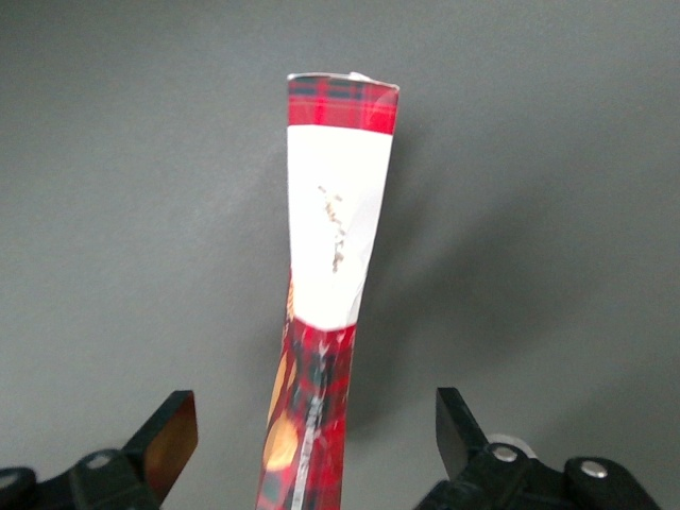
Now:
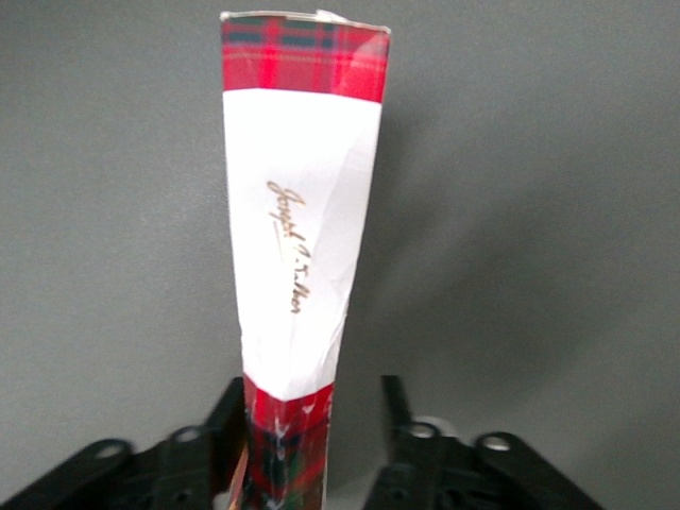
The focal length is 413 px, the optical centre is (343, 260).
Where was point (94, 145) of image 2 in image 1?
[158, 151]
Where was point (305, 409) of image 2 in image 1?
[338, 339]
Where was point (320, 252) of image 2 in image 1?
[351, 232]
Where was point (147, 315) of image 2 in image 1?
[196, 289]
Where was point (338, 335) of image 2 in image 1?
[360, 290]
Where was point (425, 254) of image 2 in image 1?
[421, 242]
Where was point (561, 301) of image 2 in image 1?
[530, 281]
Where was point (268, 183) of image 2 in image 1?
[319, 187]
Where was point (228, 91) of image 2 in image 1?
[293, 126]
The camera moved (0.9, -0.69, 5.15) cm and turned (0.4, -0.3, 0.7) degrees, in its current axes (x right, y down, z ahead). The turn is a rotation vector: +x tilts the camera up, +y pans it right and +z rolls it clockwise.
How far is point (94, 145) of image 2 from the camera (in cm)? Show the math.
In image 1: (158, 151)
Lens distortion: small
Corrected for the turn = (158, 151) rotated by (-0.4, 0.3, -0.7) degrees = (160, 157)
Disparity in x = 160 − 94 = 66 px
Pixels from centre = 160 − 343 = -183 px
Depth = (focal length × move right − pixels from centre × move ahead) / disparity = (413 × 0.9 − (-183) × 5.15) / 66 = (371.7 − (-942.45)) / 66 = 1314.15 / 66 = 19.9 cm
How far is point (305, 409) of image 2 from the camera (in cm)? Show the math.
In image 1: (338, 339)
Lens distortion: small
Corrected for the turn = (338, 339) rotated by (-0.4, 0.3, -0.7) degrees = (341, 342)
Disparity in y = 342 − 409 = -67 px
Pixels from centre = 342 − 260 = 82 px
Depth = (focal length × move down − pixels from centre × move ahead) / disparity = (413 × (-0.69) − 82 × 5.15) / (-67) = (-284.97 − 422.3) / (-67) = -707.27 / (-67) = 10.6 cm
